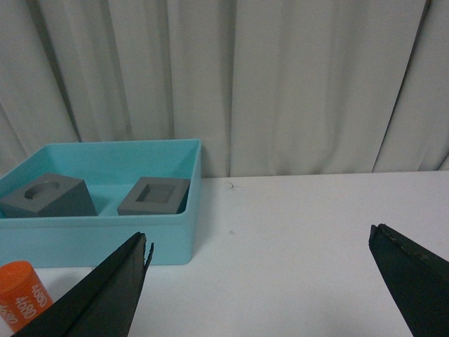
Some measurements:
From the TCP, which is closer: the recessed cube at (53, 194) or the blue box at (66, 241)?
A) the blue box B) the recessed cube
A
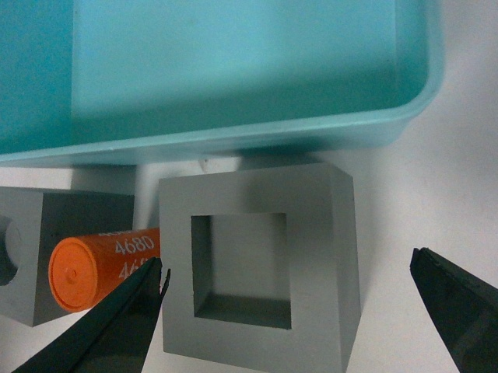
From the TCP, which is closer: the gray cube at (258, 242) or the orange cylinder at (89, 264)?
A) the orange cylinder B) the gray cube
B
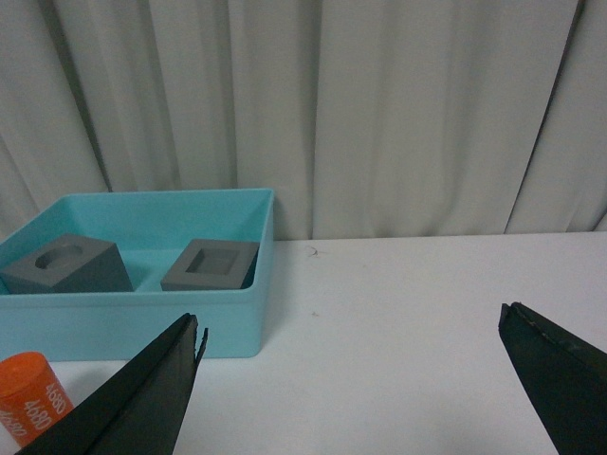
From the TCP, which is closer: the recessed cube at (72, 263) or the orange cylinder at (34, 402)?
A) the recessed cube B) the orange cylinder
B
